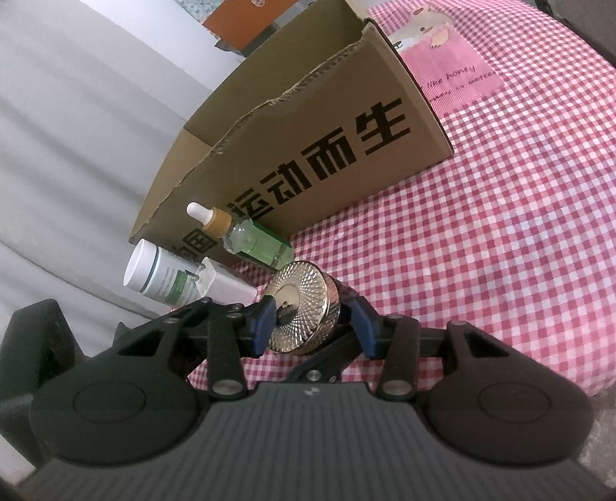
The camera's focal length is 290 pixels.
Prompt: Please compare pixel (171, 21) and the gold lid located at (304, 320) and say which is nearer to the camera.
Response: The gold lid located at (304, 320).

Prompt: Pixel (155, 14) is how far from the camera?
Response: 112.5cm.

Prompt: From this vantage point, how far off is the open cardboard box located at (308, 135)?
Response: 17.0cm.

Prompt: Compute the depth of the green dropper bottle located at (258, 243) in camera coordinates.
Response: 22.9cm.

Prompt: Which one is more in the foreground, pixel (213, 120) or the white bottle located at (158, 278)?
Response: The white bottle located at (158, 278).

